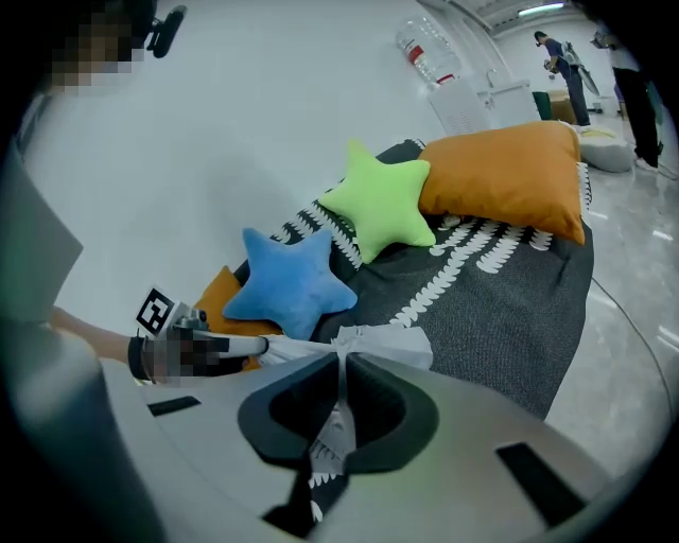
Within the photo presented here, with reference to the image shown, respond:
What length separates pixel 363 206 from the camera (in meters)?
0.422

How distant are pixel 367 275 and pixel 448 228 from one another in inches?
11.26

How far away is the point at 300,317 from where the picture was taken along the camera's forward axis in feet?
1.282

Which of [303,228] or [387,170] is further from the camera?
[303,228]

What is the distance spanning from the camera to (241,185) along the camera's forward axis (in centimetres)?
46.7

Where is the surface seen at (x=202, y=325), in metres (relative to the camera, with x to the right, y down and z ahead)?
(-0.222, 0.084, 0.199)

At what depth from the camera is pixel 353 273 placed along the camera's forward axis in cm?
56.1

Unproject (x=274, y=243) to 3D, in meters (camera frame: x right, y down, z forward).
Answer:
(-0.177, -0.075, 0.396)

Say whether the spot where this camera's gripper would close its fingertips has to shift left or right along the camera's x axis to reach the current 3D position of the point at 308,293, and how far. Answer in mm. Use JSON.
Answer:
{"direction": "left", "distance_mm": 76}

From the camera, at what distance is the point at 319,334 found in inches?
17.14

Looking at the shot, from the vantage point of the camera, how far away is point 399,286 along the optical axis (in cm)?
38.0

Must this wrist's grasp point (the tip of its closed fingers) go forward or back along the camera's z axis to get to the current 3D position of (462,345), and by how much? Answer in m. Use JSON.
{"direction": "forward", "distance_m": 0.098}

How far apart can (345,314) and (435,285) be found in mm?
256

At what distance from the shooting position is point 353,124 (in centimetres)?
54.2

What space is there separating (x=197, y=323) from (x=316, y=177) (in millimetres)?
586

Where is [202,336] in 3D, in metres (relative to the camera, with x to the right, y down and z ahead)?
(-0.174, 0.080, 0.153)

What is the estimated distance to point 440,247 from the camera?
1.174ft

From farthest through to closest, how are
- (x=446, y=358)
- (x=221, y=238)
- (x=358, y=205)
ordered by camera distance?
(x=221, y=238)
(x=358, y=205)
(x=446, y=358)

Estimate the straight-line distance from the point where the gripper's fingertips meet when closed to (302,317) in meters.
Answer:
0.309

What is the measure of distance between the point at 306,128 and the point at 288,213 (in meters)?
0.349

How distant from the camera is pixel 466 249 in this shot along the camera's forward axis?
307mm

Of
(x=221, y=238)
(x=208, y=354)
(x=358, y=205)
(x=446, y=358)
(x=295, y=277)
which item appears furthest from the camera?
(x=221, y=238)

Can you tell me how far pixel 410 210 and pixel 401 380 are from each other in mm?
421

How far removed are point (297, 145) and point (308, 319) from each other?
611 millimetres

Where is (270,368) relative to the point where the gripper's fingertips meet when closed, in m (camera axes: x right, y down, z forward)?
(-0.032, -0.001, -0.032)

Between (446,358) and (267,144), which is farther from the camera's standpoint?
(267,144)
